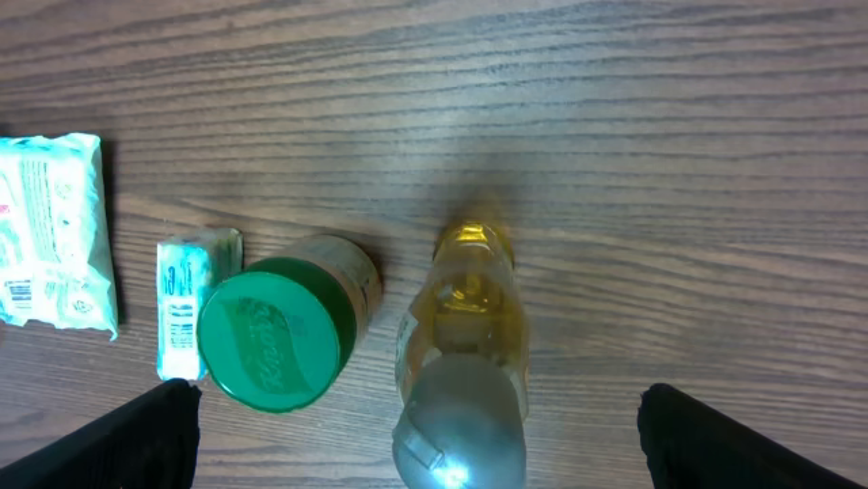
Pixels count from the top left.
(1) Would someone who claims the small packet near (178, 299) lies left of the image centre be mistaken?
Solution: no
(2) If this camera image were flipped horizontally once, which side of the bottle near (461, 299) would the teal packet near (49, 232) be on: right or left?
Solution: right
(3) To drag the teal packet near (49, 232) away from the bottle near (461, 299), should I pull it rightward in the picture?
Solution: no
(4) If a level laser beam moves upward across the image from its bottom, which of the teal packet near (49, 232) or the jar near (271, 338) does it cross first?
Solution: the jar
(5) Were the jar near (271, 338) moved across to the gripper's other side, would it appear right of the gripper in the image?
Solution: yes
